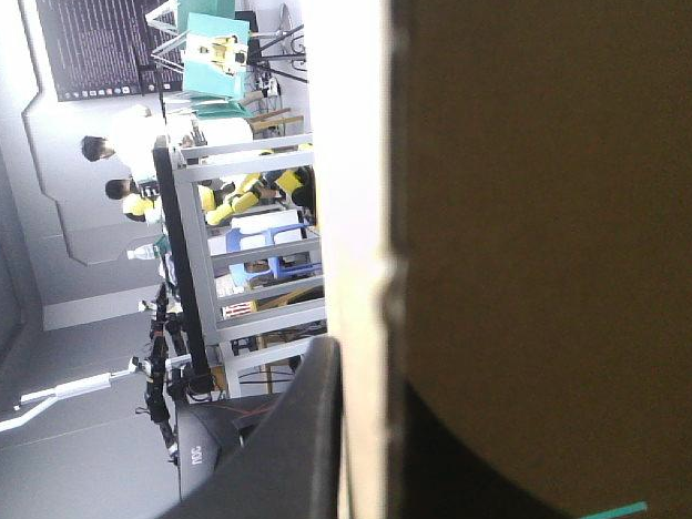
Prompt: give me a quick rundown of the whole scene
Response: The view is turned sideways, and a large brown surface with a pale, blurry edge fills the right side up close. Behind it is a workspace with a metal-framed table, people, yellow equipment and some seating. There's a dark display on the light wall.

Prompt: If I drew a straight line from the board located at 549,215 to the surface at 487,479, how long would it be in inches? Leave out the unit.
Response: 1.7

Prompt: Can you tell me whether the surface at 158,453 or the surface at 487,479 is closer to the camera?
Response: surface at 487,479

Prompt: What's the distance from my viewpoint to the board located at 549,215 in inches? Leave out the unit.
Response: 3.5

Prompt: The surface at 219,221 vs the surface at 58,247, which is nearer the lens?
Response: surface at 219,221

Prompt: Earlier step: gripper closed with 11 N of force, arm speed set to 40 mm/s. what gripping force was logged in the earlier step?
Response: The gripper closed with 11 N of force.

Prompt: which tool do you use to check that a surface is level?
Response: A spirit level

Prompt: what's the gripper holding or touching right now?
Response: A brown panel with a pale edge

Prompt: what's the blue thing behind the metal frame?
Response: It looks like a blue plastic chair or stool.

